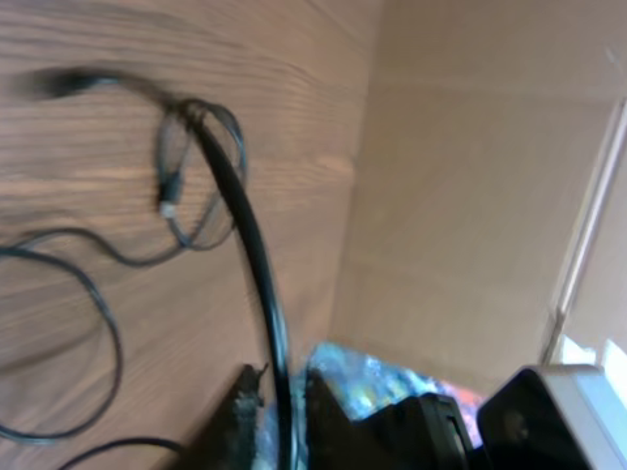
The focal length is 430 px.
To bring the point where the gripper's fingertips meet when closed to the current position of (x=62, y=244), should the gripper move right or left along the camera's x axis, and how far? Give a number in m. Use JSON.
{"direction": "left", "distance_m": 0.162}

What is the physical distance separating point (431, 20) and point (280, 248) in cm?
54.7

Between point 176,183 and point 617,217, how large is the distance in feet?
2.516

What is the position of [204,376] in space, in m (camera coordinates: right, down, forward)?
(-0.131, 0.170, 0.499)

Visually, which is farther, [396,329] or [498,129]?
[396,329]

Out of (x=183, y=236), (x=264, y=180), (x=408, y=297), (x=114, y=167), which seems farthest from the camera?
(x=408, y=297)

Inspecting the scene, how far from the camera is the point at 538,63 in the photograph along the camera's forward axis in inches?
30.57

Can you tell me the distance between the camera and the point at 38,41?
0.758 feet

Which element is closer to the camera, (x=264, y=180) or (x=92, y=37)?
(x=92, y=37)

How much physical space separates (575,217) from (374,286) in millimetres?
401

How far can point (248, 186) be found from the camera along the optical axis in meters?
0.497

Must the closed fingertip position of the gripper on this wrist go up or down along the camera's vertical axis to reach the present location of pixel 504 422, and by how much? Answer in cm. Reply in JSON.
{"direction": "down", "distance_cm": 3.1}

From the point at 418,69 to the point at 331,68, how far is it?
268 millimetres

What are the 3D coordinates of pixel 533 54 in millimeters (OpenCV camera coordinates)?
(390, -322, 777)

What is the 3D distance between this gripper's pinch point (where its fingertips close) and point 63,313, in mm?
258

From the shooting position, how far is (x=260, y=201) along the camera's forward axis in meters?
0.535

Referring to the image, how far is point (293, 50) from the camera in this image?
0.525m

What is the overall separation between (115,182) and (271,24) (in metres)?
0.269

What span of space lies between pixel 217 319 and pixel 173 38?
1.001 feet

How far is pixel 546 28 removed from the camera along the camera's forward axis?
0.765 meters

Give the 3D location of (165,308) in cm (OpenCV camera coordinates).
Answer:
(-14.3, 7.1, 39.8)

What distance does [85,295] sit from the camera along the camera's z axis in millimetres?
303

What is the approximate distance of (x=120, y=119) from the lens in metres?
0.298

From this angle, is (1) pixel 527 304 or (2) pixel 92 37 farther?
(1) pixel 527 304

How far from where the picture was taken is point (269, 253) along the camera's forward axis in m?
0.595

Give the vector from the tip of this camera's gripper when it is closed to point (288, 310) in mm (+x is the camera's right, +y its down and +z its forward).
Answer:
(-37, 93, 622)

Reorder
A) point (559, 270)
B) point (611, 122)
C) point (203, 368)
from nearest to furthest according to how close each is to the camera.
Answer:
point (203, 368), point (611, 122), point (559, 270)
